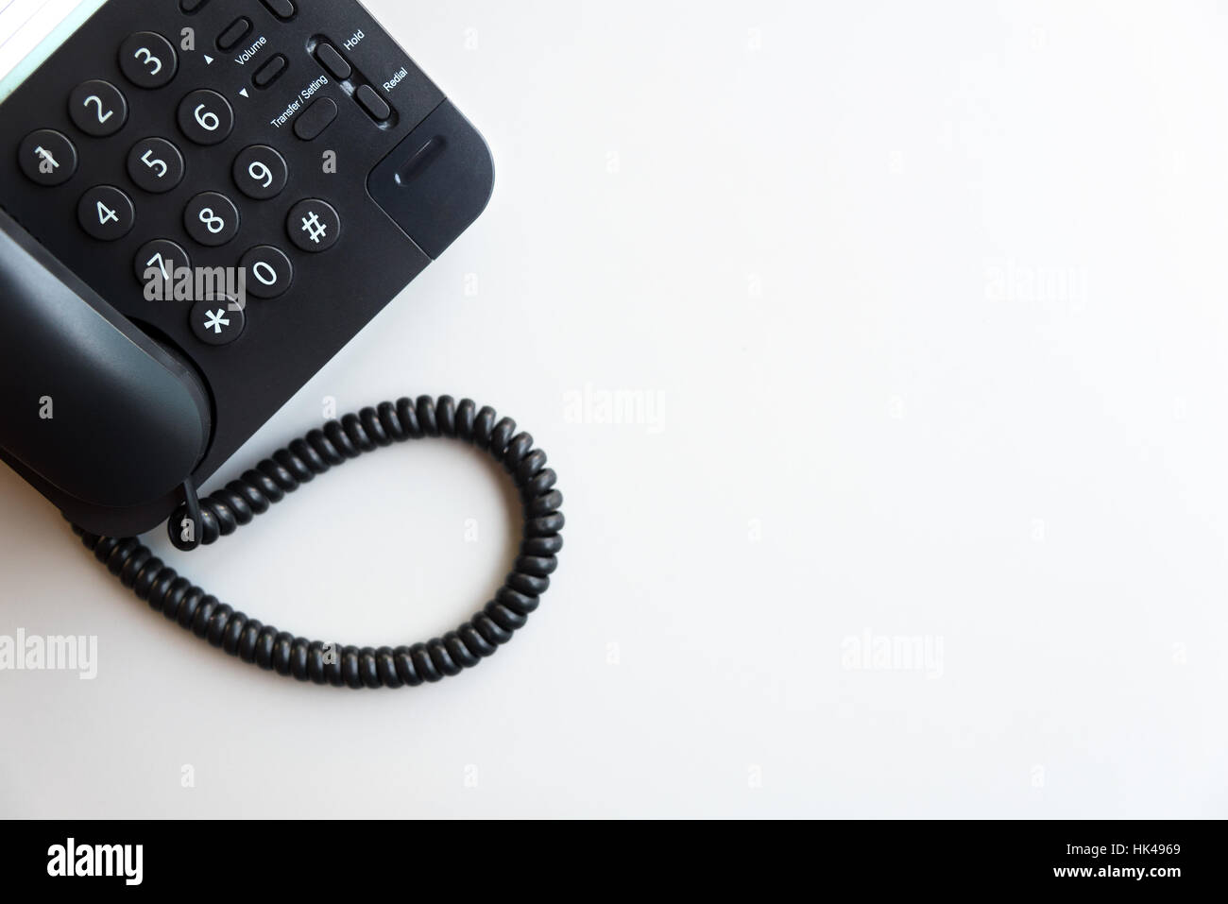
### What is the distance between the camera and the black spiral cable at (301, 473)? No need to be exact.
approx. 51 centimeters

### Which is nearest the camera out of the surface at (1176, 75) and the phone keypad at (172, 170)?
the phone keypad at (172, 170)

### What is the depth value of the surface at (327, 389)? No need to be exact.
approx. 52 centimeters

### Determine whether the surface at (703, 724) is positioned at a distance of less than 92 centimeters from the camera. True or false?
true

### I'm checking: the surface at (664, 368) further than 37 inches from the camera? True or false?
false

